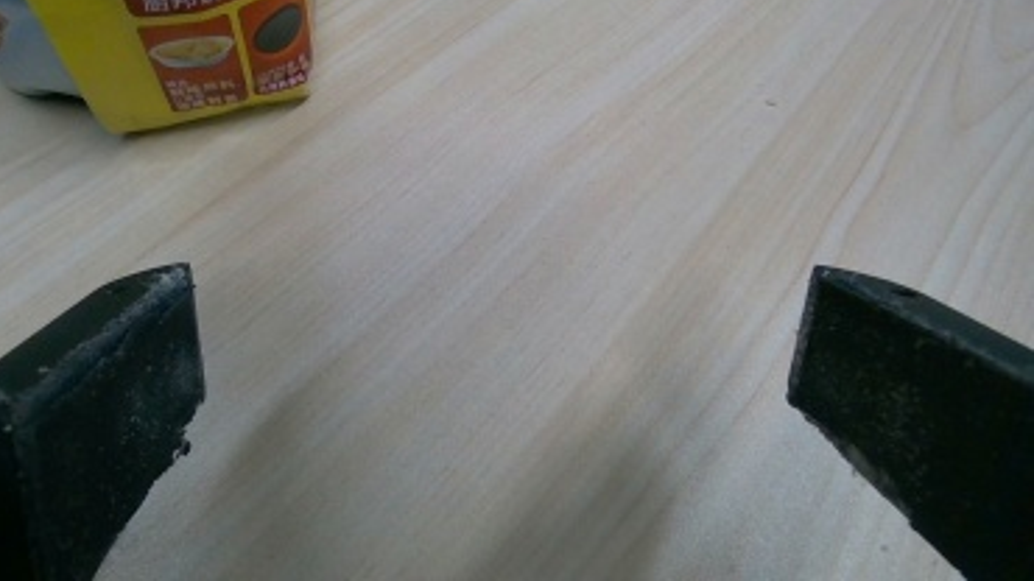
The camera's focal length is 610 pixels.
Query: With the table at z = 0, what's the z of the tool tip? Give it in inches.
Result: 0.6 in.
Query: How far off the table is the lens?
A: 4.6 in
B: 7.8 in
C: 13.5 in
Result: A
